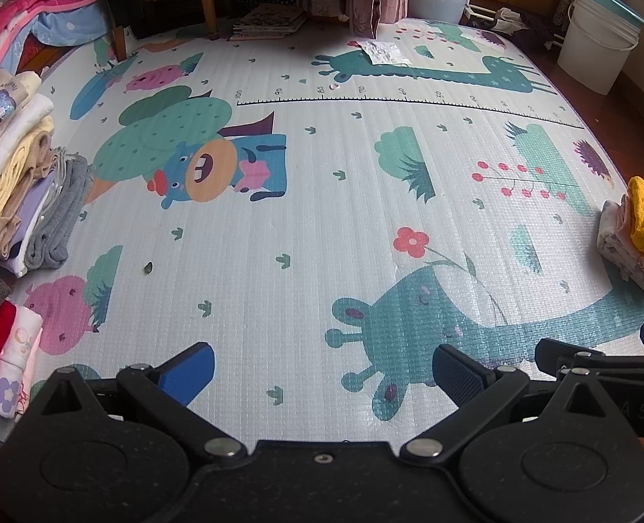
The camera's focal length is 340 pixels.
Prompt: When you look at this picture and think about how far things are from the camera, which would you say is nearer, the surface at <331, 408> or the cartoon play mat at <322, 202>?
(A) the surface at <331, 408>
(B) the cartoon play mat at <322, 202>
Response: (A)

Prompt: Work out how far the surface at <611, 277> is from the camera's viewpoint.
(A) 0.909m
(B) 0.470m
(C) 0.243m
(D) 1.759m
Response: (B)

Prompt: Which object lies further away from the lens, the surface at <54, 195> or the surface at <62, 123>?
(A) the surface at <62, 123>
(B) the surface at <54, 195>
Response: (A)

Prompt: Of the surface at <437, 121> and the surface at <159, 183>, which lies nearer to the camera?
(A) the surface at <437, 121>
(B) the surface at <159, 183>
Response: (B)

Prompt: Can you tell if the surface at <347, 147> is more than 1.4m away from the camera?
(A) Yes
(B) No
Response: (B)

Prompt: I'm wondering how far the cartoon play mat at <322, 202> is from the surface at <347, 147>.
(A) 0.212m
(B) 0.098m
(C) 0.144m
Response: (C)

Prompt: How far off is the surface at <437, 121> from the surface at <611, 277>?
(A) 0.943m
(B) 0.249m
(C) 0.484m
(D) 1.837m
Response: (C)

